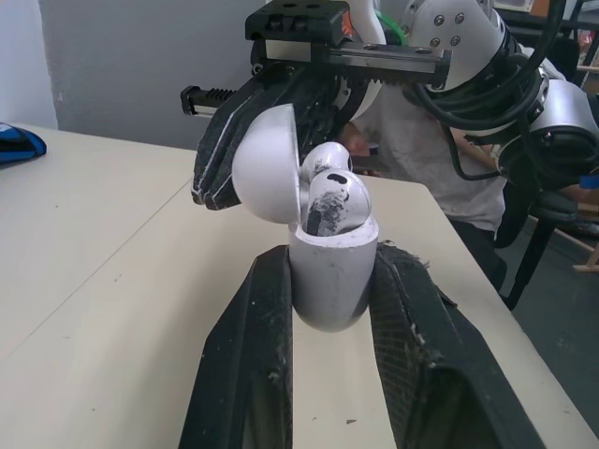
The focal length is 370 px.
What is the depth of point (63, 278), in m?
0.311
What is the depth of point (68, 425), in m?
0.203
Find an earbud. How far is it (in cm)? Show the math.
Position in the image: (340, 208)
Opposite edges: (337, 169), (337, 234)
Size in the image = 234 − 169 = 65 px
Actual size ≈ 1.4 cm
Depth = focal length × actual size / size in the image = 370 × 1.4 / 65 = 8.0 cm
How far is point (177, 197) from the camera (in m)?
0.480
